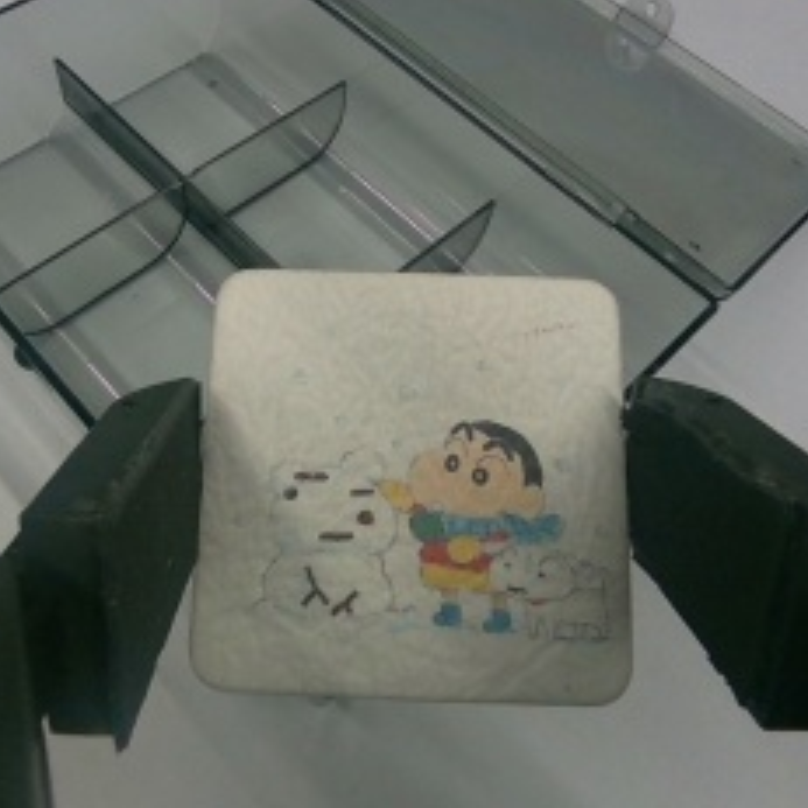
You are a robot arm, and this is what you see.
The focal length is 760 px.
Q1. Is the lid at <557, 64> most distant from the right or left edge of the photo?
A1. left

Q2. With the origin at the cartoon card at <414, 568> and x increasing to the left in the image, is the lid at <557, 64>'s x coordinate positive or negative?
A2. negative

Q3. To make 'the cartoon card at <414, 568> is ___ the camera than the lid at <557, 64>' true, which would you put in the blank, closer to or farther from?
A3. closer to

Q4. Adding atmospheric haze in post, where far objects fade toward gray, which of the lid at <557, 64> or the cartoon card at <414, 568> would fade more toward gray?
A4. the lid

